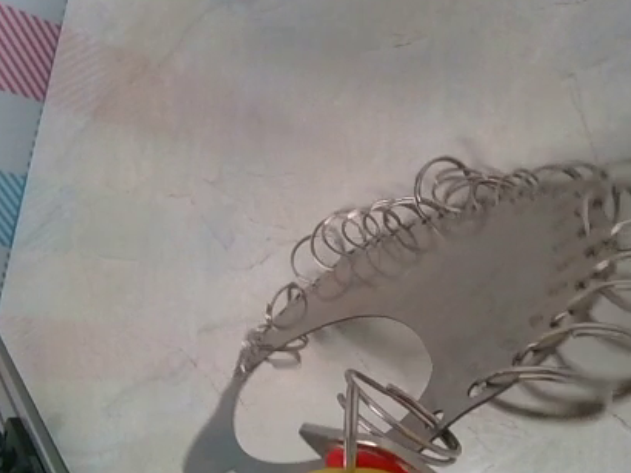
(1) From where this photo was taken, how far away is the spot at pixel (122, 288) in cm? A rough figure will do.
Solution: 43 cm
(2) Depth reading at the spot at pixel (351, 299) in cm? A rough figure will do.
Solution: 24 cm
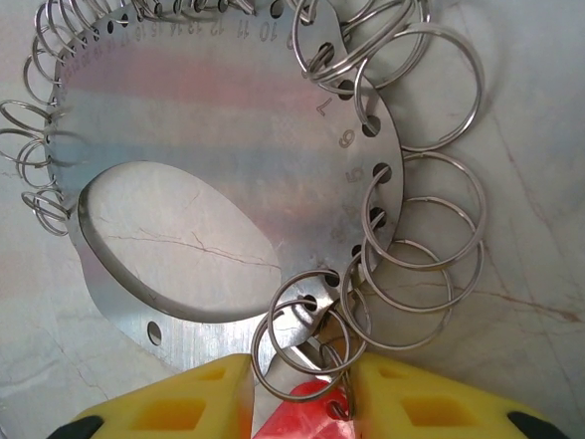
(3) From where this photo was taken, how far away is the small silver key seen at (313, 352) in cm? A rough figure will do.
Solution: 10 cm
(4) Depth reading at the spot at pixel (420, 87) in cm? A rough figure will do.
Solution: 8 cm
